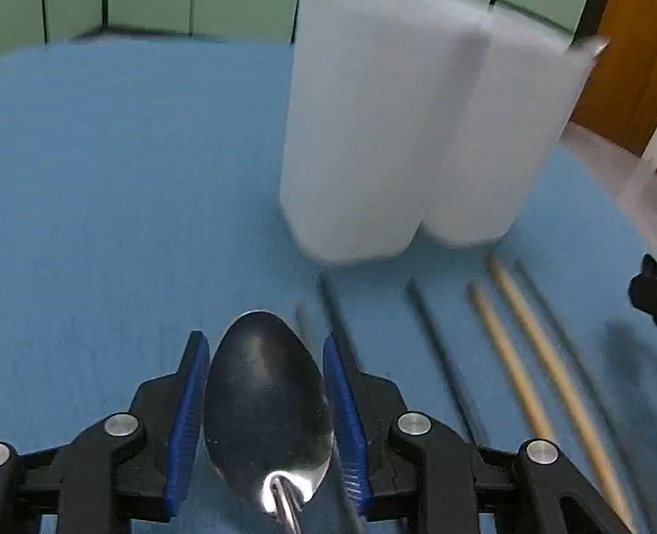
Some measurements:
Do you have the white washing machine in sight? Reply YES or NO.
NO
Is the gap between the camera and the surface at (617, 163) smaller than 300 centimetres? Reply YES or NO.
YES
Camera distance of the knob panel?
I can't see the knob panel here.
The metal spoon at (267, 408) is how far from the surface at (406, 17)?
Approximately 12 centimetres
